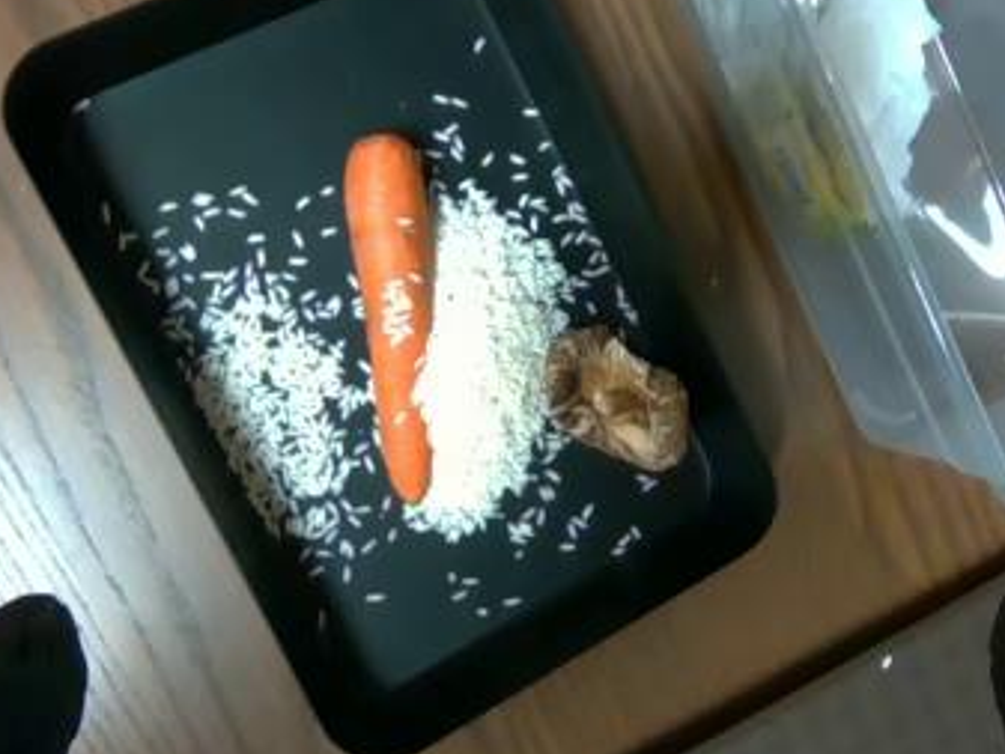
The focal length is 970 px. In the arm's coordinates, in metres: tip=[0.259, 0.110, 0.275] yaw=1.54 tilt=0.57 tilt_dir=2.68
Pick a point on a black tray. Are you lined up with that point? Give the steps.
Black tray: at (213, 93)
Going straight down, the gripper lands at: (343, 424)
Offset right in the picture ≈ -0.051 m
Offset up in the picture ≈ 0.123 m
Picture right, in the arm's axes = (cos(yaw), sin(yaw)) = (cos(1.54), sin(1.54)) = (0.031, 1.000)
Picture up, in the arm's axes = (-sin(yaw), cos(yaw)) = (-1.000, 0.031)
Move = offset right × picture right + offset up × picture up = -0.051 × (0.031, 1.000) + 0.123 × (-1.000, 0.031) = (-0.125, -0.047) m
Target = tip + move = (0.259, 0.110) + (-0.125, -0.047) = (0.134, 0.063) m
Length of the move = √((-0.125)² + (-0.047)²) = 0.134 m
Lined up (within 0.02 m)? 0.134 ≥ 0.02, so no
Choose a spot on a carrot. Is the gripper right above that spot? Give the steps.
Carrot: at (386, 195)
Going straight down, the gripper lands at: (343, 424)
Offset right in the picture ≈ 0.011 m
Offset up in the picture ≈ 0.084 m
Picture right, in the arm's axes = (cos(yaw), sin(yaw)) = (cos(1.54), sin(1.54)) = (0.031, 1.000)
Picture up, in the arm's axes = (-sin(yaw), cos(yaw)) = (-1.000, 0.031)
Move = offset right × picture right + offset up × picture up = 0.011 × (0.031, 1.000) + 0.084 × (-1.000, 0.031) = (-0.084, 0.014) m
Target = tip + move = (0.259, 0.110) + (-0.084, 0.014) = (0.175, 0.124) m
Length of the move = √((-0.084)² + 0.014²) = 0.085 m
Lined up (within 0.02 m)? 0.085 ≥ 0.02, so no
